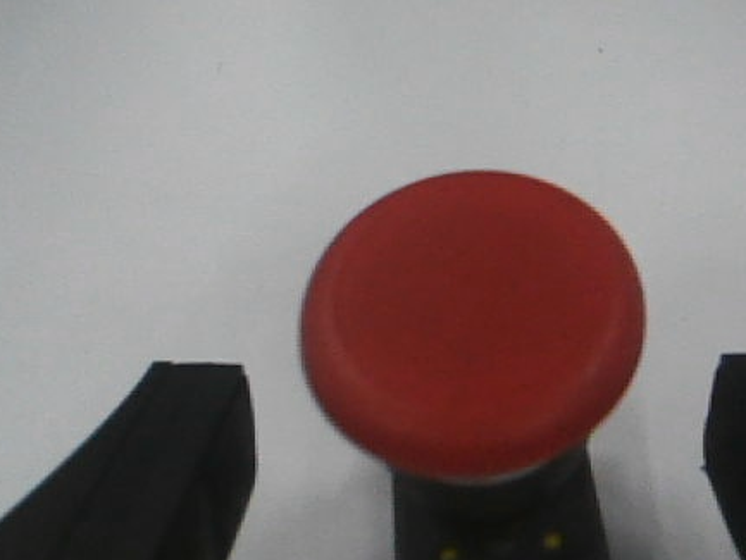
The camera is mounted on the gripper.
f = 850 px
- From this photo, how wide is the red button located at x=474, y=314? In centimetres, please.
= 3.7
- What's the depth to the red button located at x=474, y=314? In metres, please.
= 0.093
